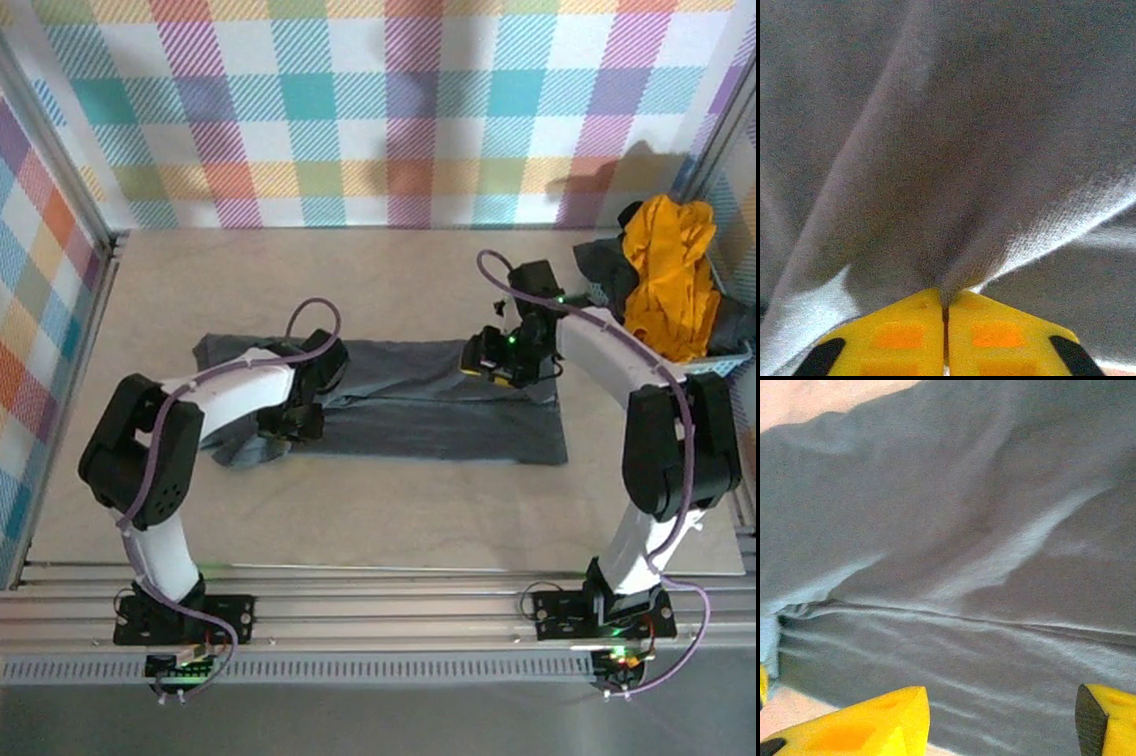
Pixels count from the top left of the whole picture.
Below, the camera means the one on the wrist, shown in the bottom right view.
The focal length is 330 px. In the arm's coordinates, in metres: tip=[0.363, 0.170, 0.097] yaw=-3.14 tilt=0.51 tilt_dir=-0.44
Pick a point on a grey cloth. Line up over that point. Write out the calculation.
Grey cloth: at (1009, 654)
Where the gripper would land: (1076, 611)
Offset right in the picture ≈ -0.038 m
Offset up in the picture ≈ -0.033 m
Picture right, in the arm's axes = (cos(yaw), sin(yaw)) = (cos(-3.14), sin(-3.14)) = (-1.000, -0.002)
Picture up, in the arm's axes = (-sin(yaw), cos(yaw)) = (0.002, -1.000)
Move = offset right × picture right + offset up × picture up = -0.038 × (-1.000, -0.002) + (-0.033) × (0.002, -1.000) = (0.038, 0.033) m
Goal = tip + move = (0.363, 0.170) + (0.038, 0.033) = (0.401, 0.203) m
Length of the move = √(0.038² + 0.033²) = 0.050 m
Lined up already (within 0.02 m)? 0.050 ≥ 0.02, so no
